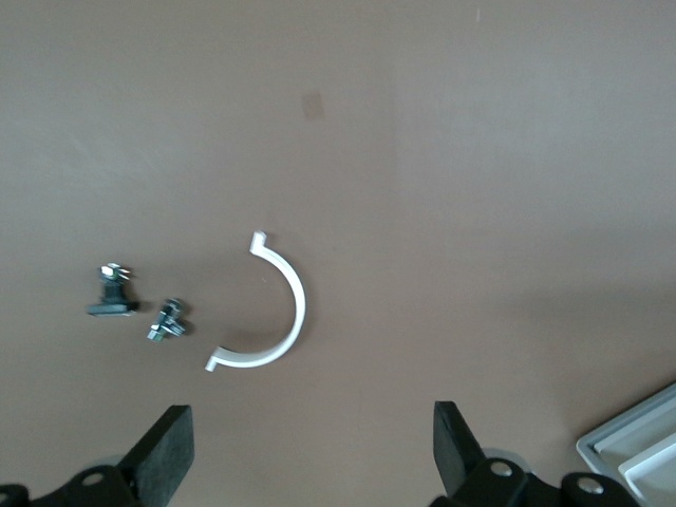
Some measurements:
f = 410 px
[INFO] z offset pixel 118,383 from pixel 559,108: 0.080 metres
